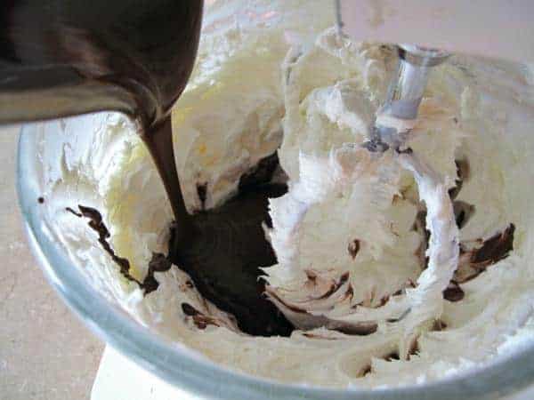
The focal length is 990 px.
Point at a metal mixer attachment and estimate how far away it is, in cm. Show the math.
Position in the image: (403, 97)
Edge pixels: (376, 151), (425, 48)
Size in pixels = sqrt((425 - 376)^2 + (151 - 48)^2) = 114 px
True size: about 5.0 cm
Depth = focal length * true size / size in pixels = 990 * 5.0 / 114 = 43.4 cm
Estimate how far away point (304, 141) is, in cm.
54.8
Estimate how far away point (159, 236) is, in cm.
52.6
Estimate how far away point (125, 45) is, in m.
0.39
